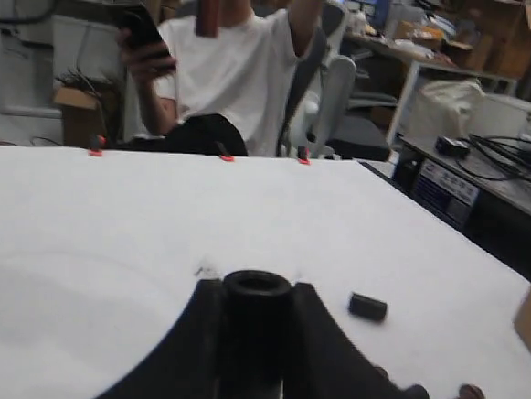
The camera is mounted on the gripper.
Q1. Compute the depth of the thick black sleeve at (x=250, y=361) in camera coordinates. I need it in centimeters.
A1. Its depth is about 10.5 centimeters.

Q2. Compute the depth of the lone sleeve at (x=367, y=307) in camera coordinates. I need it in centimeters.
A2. Its depth is about 41.7 centimeters.

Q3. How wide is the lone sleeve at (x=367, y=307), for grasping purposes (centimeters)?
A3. About 2.1 centimeters across.

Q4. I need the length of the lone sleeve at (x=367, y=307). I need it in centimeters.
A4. Roughly 3.7 centimeters.

